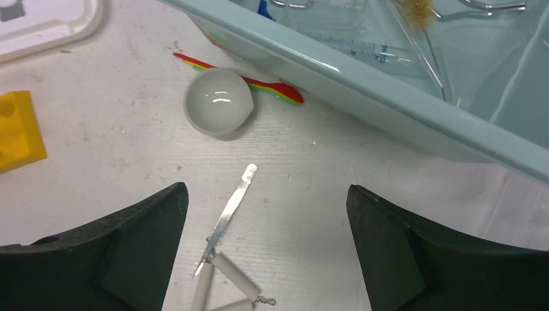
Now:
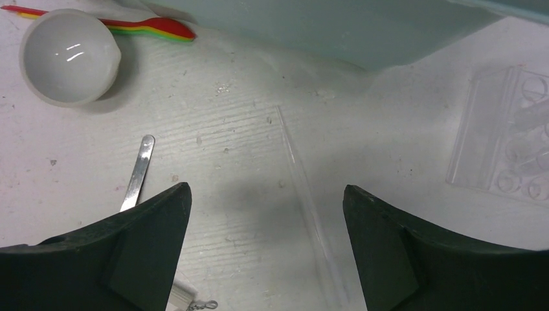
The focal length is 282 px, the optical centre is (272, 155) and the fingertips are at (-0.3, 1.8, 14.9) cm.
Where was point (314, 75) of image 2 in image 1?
[384, 148]
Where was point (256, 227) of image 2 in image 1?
[318, 249]
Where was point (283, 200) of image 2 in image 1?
[342, 234]
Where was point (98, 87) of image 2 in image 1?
[230, 125]
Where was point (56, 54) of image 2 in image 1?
[206, 95]
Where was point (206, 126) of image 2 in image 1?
[297, 167]
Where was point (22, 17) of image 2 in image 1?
[184, 62]
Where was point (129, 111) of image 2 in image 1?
[243, 143]
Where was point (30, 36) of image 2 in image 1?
[195, 80]
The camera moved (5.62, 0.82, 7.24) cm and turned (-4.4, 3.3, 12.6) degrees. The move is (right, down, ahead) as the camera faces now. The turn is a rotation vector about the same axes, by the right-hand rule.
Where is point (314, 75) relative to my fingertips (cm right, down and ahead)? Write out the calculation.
In image 1: (384, 148)
Lens distortion: small
Corrected for the turn = (384, 148) rotated by (4.4, -3.3, -12.6) degrees = (360, 105)
Shift in x = 360 − 314 = 46 px
Pixels from centre = 360 − 272 = 88 px
Depth = (focal length × move right − pixels from centre × move ahead) ÷ shift = (282 × 5.62 − 88 × 7.24) ÷ 46 = (1584.84 − 637.12) ÷ 46 = 947.72 ÷ 46 = 20.6 cm
Right of the camera = (x − centre x) × depth ÷ focal length = (314 − 272) × 20.6 ÷ 282 = 3.1 cm
Down from the camera = (y − centre y) × depth ÷ focal length = (75 − 155) × 20.6 ÷ 282 = -5.8 cm
From the fingertips = (right, down, depth) − fingertips = (3.1, -5.8, 20.6) − (-0.3, 1.8, 14.9) = (3.4, -7.6, 5.7) cm
Is that point where the fingertips would close? no
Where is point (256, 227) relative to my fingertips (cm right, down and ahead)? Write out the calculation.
In image 1: (318, 249)
Lens distortion: small
Corrected for the turn = (318, 249) rotated by (4.4, -3.3, -12.6) degrees = (317, 215)
Shift in x = 317 − 256 = 61 px
Pixels from centre = 317 − 272 = 45 px
Depth = (focal length × move right − pixels from centre × move ahead) ÷ shift = (282 × 5.62 − 45 × 7.24) ÷ 61 = (1584.84 − 325.8) ÷ 61 = 1259.04 ÷ 61 = 20.6 cm
Right of the camera = (x − centre x) × depth ÷ focal length = (256 − 272) × 20.6 ÷ 282 = -1.2 cm
Down from the camera = (y − centre y) × depth ÷ focal length = (227 − 155) × 20.6 ÷ 282 = 5.3 cm
From the fingertips = (right, down, depth) − fingertips = (-1.2, 5.3, 20.6) − (-0.3, 1.8, 14.9) = (-0.9, 3.5, 5.7) cm
Is that point where the fingertips would close? no
